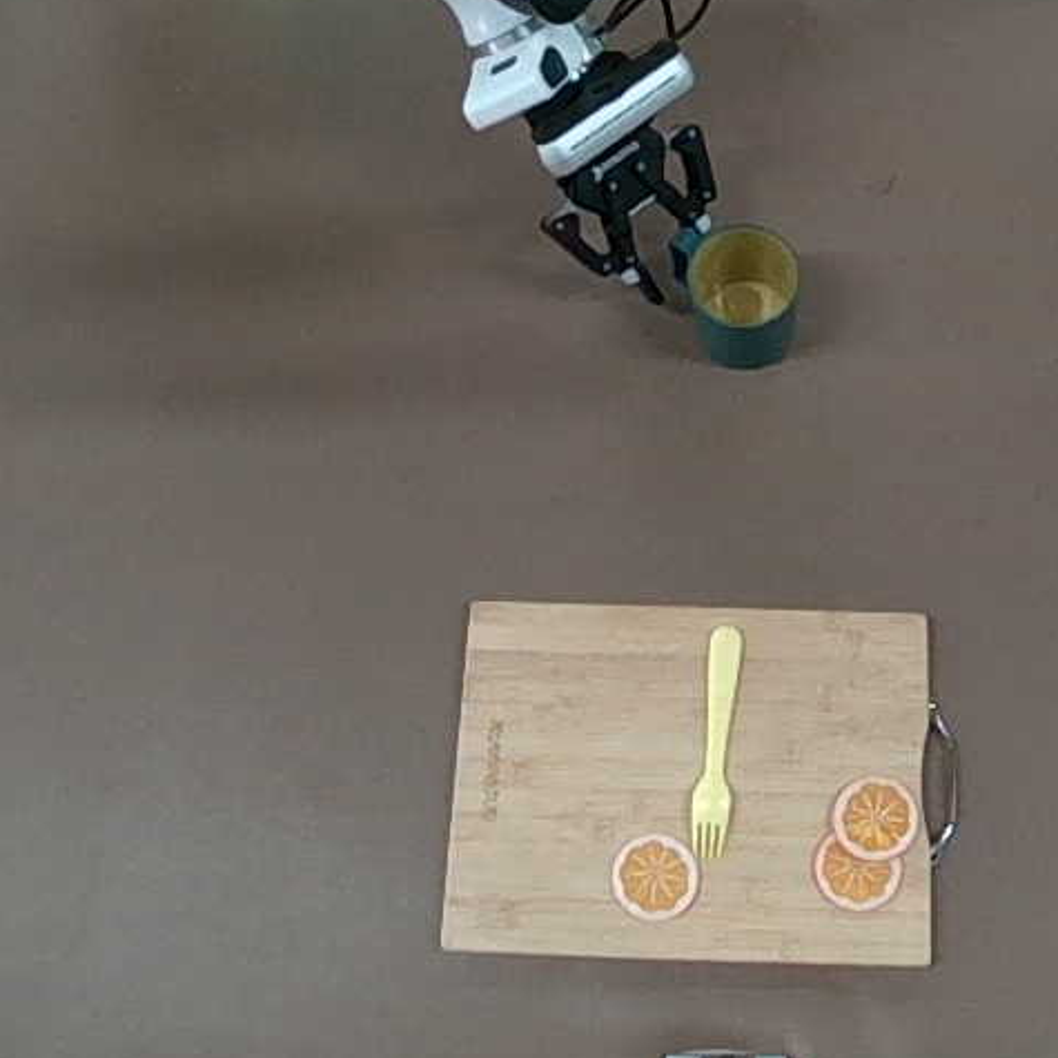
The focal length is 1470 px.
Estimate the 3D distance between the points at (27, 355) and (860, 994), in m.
0.791
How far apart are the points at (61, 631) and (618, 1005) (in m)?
0.487
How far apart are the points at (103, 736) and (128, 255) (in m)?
0.383
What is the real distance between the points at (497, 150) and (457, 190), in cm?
4.8
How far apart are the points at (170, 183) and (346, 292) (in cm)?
18.4
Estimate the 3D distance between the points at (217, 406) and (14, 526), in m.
0.172
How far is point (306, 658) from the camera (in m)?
1.069
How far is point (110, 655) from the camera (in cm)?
107.0
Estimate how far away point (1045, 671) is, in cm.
105.5
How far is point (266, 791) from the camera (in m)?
1.038
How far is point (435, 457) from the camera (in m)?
1.122
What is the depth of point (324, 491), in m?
1.115
